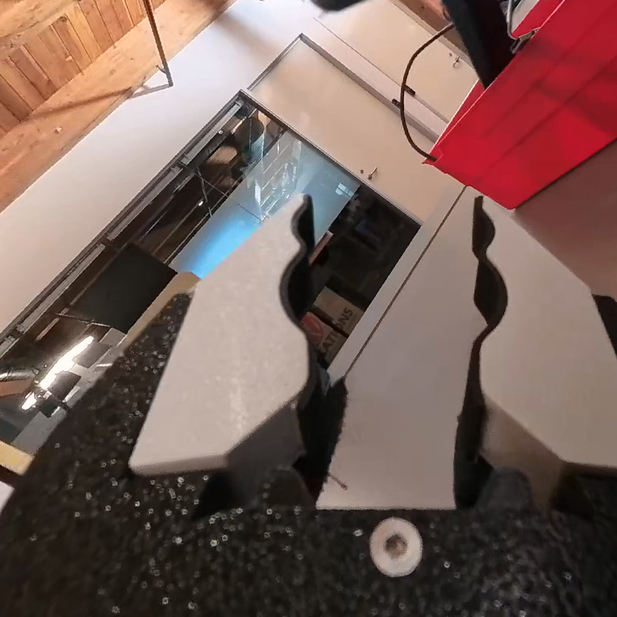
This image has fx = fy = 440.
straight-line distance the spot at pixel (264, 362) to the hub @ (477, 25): 35 cm
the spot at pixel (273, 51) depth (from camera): 430 cm
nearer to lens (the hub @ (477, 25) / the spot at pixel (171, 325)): the spot at pixel (171, 325)
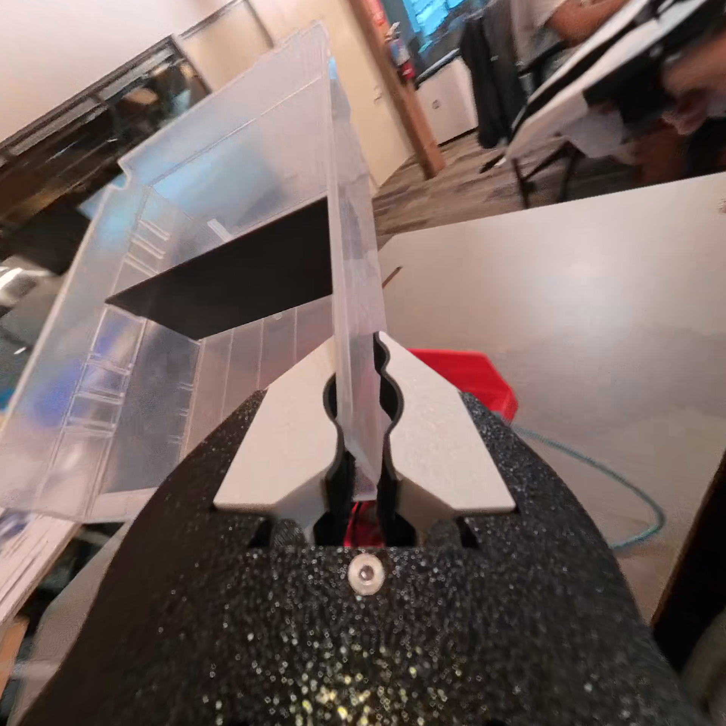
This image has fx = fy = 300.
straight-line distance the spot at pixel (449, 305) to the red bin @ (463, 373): 25 cm
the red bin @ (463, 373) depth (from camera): 32 cm
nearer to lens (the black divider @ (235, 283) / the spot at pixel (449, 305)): the black divider @ (235, 283)
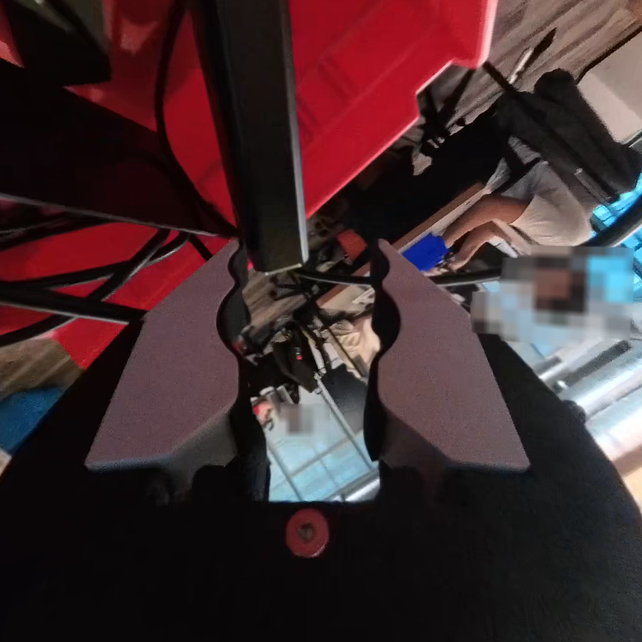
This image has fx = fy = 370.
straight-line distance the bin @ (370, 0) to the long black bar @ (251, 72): 11 cm
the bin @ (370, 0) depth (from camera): 15 cm
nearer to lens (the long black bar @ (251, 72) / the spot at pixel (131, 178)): the long black bar @ (251, 72)
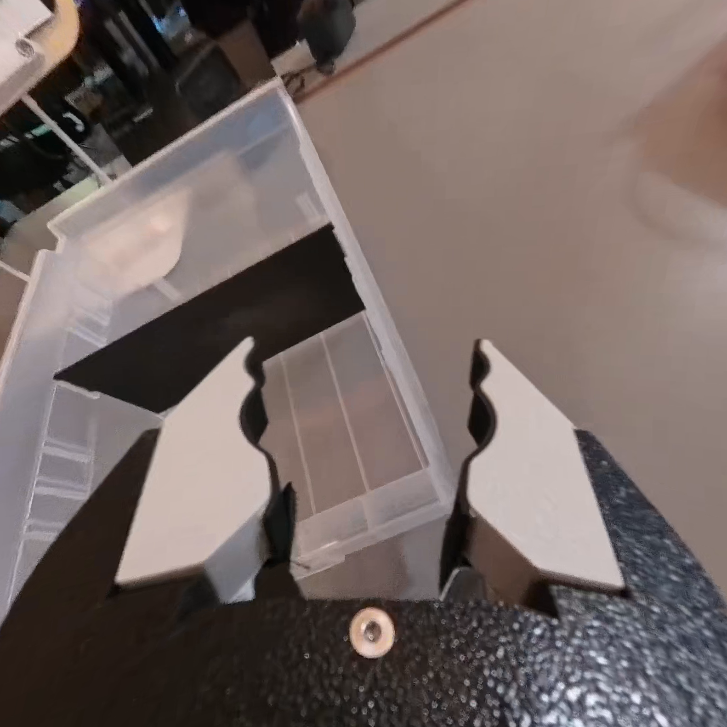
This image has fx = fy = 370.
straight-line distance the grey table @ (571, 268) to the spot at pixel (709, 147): 12 cm
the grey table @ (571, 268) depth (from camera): 23 cm
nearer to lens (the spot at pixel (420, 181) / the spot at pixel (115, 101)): the spot at pixel (420, 181)
